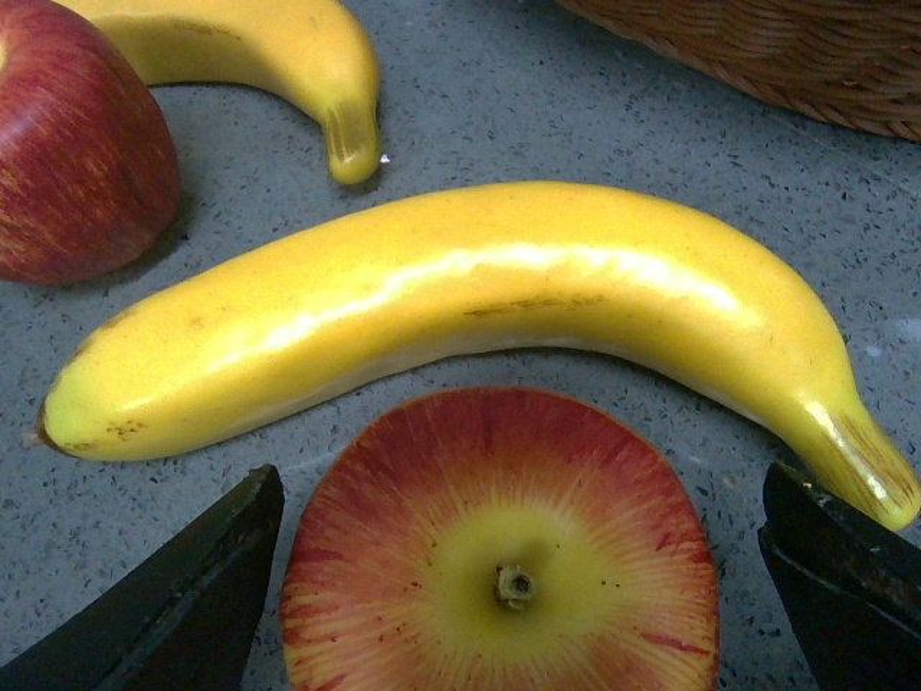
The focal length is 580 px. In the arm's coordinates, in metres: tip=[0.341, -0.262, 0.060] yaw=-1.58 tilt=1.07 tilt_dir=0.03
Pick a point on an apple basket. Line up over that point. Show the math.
Apple basket: at (836, 61)
Where the gripper would land: (510, 474)
Offset right in the image ≈ 0.102 m
Offset up in the image ≈ 0.131 m
Image right, in the arm's axes = (cos(yaw), sin(yaw)) = (cos(-1.58), sin(-1.58)) = (-0.009, -1.000)
Image up, in the arm's axes = (-sin(yaw), cos(yaw)) = (1.000, -0.009)
Move = offset right × image right + offset up × image up = 0.102 × (-0.009, -1.000) + 0.131 × (1.000, -0.009) = (0.130, -0.103) m
Target = tip + move = (0.341, -0.262) + (0.130, -0.103) = (0.471, -0.365) m
Distance to move = √(0.130² + (-0.103)²) = 0.166 m
Already lined up (within 0.02 m)? 0.166 ≥ 0.02, so no
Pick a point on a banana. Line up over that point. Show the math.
Banana: at (395, 287)
Where the gripper would land: (510, 474)
Offset right in the image ≈ -0.024 m
Offset up in the image ≈ 0.045 m
Image right, in the arm's axes = (cos(yaw), sin(yaw)) = (cos(-1.58), sin(-1.58)) = (-0.009, -1.000)
Image up, in the arm's axes = (-sin(yaw), cos(yaw)) = (1.000, -0.009)
Move = offset right × image right + offset up × image up = -0.024 × (-0.009, -1.000) + 0.045 × (1.000, -0.009) = (0.045, 0.024) m
Target = tip + move = (0.341, -0.262) + (0.045, 0.024) = (0.386, -0.238) m
Distance to move = √(0.045² + 0.024²) = 0.051 m
Already lined up (within 0.02 m)? 0.051 ≥ 0.02, so no
